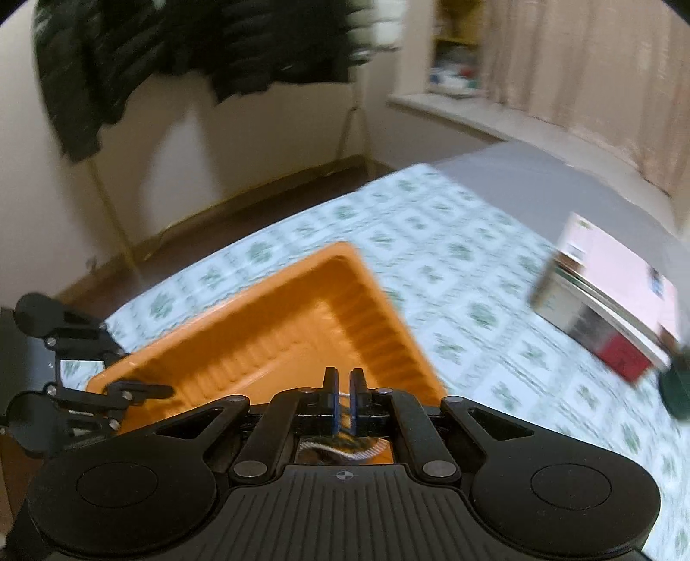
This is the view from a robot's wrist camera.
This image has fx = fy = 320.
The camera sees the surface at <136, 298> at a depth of 410 millimetres.
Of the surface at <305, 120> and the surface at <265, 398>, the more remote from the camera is the surface at <305, 120>.
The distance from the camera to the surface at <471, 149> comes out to 1225 millimetres.
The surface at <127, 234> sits 1124 millimetres from the camera.
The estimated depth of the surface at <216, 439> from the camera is 65 millimetres.
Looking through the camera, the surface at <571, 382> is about 336 millimetres away.
